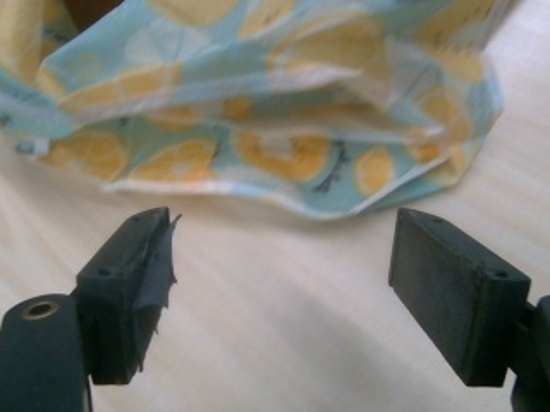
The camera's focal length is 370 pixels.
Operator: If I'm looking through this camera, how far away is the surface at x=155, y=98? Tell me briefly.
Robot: Roughly 0.151 metres.
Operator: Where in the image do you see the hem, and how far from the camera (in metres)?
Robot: x=227, y=184, 0.170 metres
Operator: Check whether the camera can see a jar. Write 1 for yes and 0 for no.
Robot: 0
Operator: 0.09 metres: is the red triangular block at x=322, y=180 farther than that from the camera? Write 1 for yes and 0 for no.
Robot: This image doesn't seem to have a red triangular block in it.
